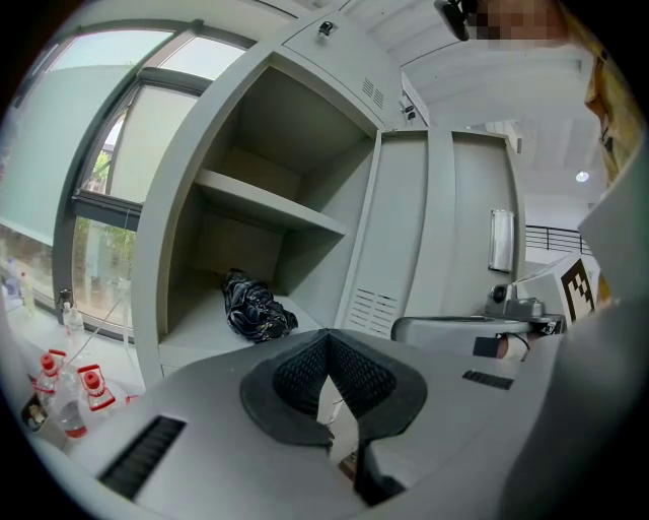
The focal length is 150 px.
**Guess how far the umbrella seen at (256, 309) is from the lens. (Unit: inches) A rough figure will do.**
7 in.

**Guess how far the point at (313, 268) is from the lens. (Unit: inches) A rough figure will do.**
14 in.

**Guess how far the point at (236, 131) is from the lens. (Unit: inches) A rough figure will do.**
14 in.

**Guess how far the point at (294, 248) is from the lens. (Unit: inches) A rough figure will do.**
18 in.

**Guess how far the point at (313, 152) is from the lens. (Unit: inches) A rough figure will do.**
16 in.

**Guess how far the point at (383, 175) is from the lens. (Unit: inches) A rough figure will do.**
10 in.

